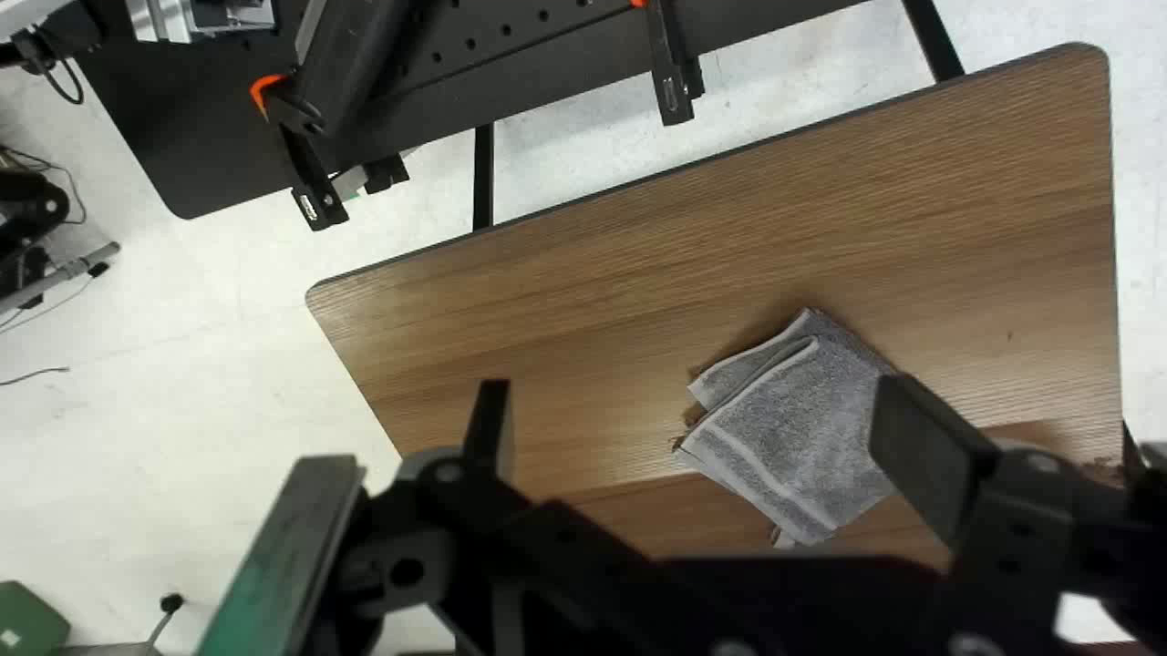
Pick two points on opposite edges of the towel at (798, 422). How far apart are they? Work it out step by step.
True size ≈ 19.3 cm
Edge pixels: (722, 360), (886, 494)
Size in the image = √((886 − 722)² + (494 − 360)²) = 212 px
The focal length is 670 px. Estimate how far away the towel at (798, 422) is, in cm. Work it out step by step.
Depth = focal length × true size / size in the image = 670 × 19.3 / 212 = 61.0 cm
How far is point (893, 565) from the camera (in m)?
0.094
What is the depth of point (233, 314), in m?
1.634
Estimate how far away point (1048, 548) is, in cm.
8.7
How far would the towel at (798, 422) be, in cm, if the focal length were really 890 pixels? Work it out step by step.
Depth = focal length × true size / size in the image = 890 × 19.3 / 212 = 81.0 cm
